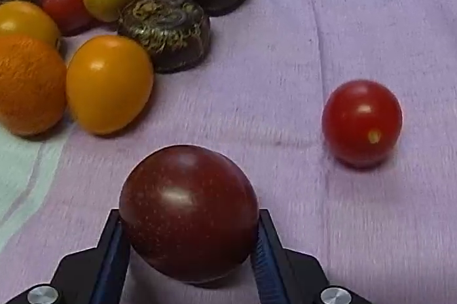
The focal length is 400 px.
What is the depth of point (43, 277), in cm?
12.9
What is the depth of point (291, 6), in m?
0.195
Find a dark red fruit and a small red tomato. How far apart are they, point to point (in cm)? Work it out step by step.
Dark red fruit: pixel (186, 203), depth ≈ 10.1 cm
Small red tomato: pixel (361, 112), depth ≈ 12.5 cm
Difference across the image ≈ 6.2 cm
Depth difference = 12.5 - 10.1 = 2.4 cm
Total distance = sqrt(difference across the image^2 + depth difference^2) = sqrt(6.2^2 + 2.4^2) = 6.6 cm
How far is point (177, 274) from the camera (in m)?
0.108
